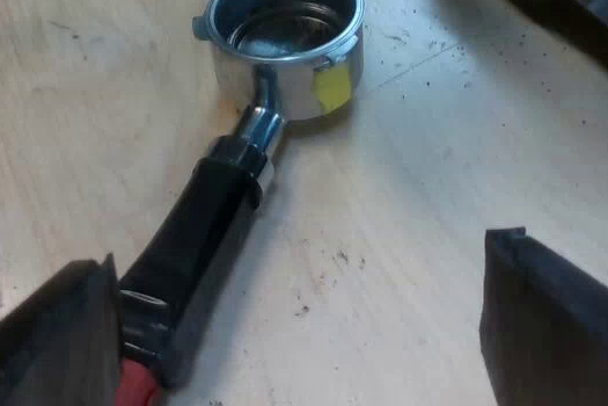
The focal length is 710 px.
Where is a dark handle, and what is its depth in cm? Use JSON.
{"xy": [171, 284], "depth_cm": 20.8}
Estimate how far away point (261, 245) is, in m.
0.249
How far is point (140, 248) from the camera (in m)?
0.251
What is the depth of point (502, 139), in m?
0.269
